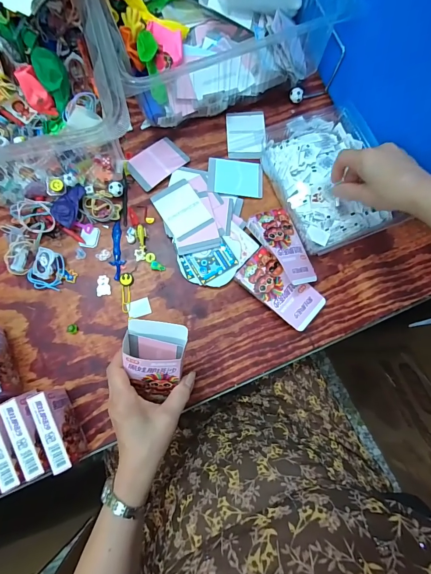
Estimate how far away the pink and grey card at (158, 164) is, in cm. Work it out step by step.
Edge pixels: (135, 180), (179, 147)
True span ≈ 8.8 cm
Span in pixels = √((179 - 135)² + (180 - 147)²) = 55 px
Focal length ≈ 330 px
Distance from the camera = focal length · true span / span in pixels = 330 · 8.8 / 55 = 52.8 cm
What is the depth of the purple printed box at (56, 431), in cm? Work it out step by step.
Edge pixels: (42, 391), (70, 468)
True span ≈ 10.3 cm
Span in pixels = √((70 - 42)² + (468 - 391)²) = 82 px
Distance from the camera = focal length · true span / span in pixels = 330 · 10.3 / 82 = 41.5 cm
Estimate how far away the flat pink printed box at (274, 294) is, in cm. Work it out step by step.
Edge pixels: (246, 261), (314, 317)
True span ≈ 12.8 cm
Span in pixels = √((314 - 246)² + (317 - 261)²) = 88 px
Distance from the camera = focal length · true span / span in pixels = 330 · 12.8 / 88 = 48.0 cm
